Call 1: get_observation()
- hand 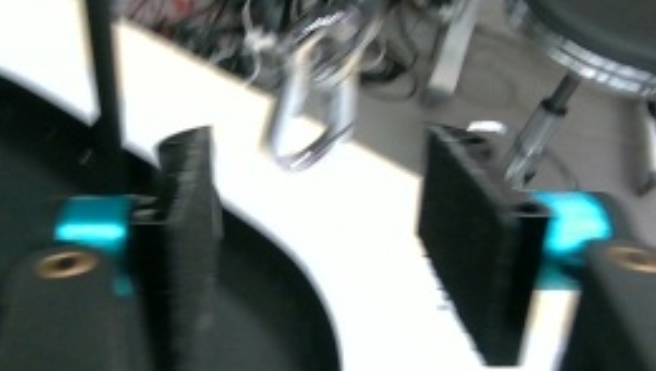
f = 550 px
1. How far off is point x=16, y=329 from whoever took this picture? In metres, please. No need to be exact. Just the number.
0.06
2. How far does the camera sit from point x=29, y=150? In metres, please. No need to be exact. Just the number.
0.27
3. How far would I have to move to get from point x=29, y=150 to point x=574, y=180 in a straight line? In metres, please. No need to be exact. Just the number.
1.37
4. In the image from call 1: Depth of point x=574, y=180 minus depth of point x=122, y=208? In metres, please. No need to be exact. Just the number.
1.33
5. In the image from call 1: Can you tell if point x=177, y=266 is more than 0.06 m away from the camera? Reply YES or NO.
YES
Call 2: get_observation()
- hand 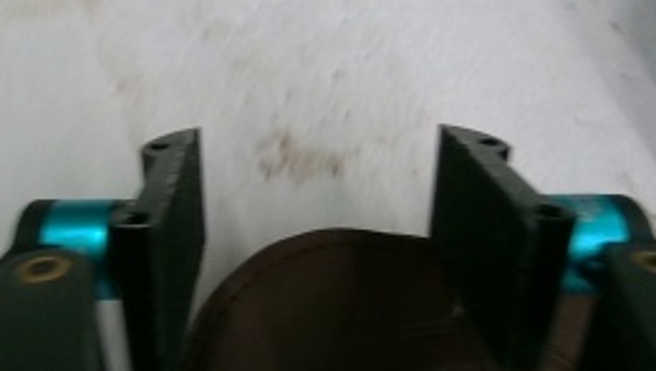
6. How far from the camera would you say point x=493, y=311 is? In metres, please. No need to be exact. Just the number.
0.09
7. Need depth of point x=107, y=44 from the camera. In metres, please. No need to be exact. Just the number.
0.14
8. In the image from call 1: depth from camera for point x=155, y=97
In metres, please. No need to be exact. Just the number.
0.33
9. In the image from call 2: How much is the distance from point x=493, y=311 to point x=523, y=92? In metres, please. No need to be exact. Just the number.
0.09
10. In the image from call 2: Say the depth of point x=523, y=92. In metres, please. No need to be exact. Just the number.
0.16
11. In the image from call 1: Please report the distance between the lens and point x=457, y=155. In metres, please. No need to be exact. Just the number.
0.10
